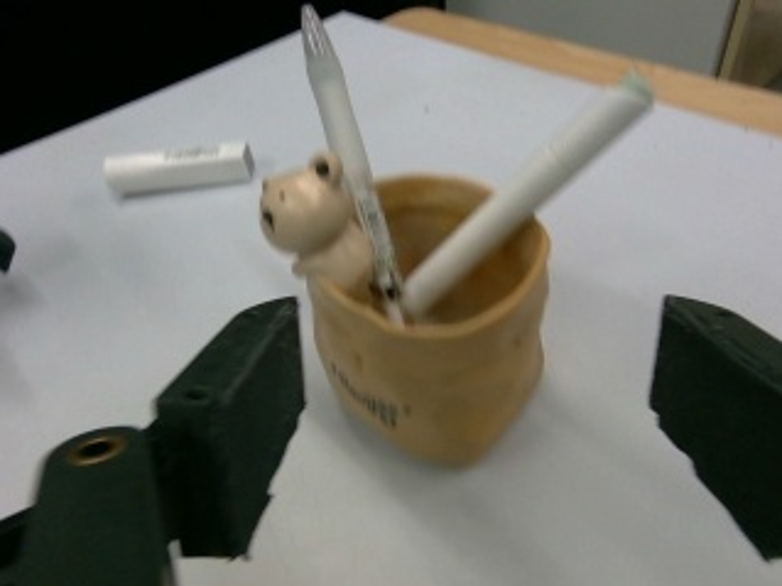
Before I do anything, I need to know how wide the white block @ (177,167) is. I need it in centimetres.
I'd put it at 2.6 centimetres.
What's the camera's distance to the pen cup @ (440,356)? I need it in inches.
5.6 inches or so.
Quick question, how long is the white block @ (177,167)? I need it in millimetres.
It measures roughly 90 millimetres.
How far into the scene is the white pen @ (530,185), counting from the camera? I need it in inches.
It's 5.9 inches away.
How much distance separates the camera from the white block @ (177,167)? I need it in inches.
Somewhere near 12.9 inches.
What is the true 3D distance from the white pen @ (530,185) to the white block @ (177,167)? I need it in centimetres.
I'd say 26.2 centimetres.
